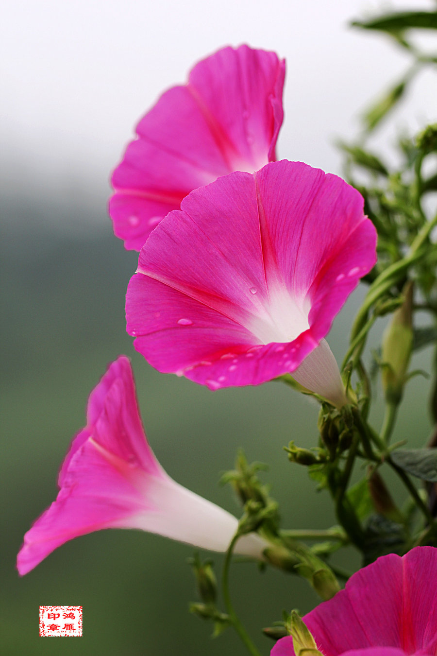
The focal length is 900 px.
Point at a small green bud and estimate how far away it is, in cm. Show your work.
Location: (397, 348)
Edge pixels: (389, 402), (409, 281)
Apparent size = sqrt((409 - 389)^2 + (402 - 281)^2) = 123 px
True size ≈ 3.1 cm
Distance from the camera = focal length * true size / apparent size = 900 * 3.1 / 123 = 22.7 cm
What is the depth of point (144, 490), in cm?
21.7
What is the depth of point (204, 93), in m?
0.226
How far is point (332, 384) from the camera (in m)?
0.176
